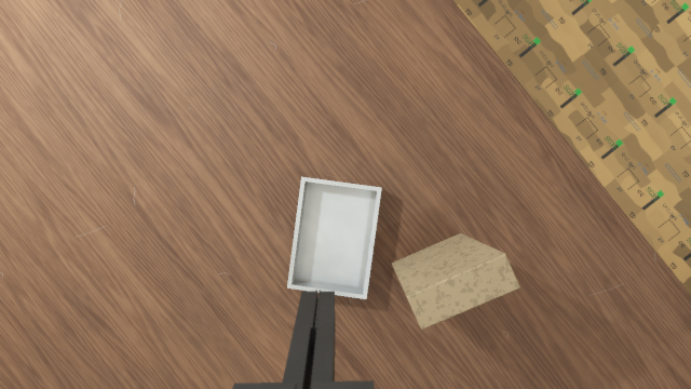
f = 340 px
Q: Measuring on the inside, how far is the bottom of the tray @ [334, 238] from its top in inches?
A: 0.6
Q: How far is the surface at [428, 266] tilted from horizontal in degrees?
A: 90
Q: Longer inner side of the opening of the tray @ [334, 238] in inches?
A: 3.4
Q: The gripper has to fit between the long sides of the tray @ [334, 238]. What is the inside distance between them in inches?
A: 2.4
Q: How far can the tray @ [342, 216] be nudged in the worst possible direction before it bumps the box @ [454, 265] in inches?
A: 0.7
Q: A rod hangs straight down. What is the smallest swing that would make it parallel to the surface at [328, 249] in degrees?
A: 90
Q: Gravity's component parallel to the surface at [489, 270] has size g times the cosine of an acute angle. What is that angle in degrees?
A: 90
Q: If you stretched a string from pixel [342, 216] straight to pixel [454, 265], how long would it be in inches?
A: 4.2
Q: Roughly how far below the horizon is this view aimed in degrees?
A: 88
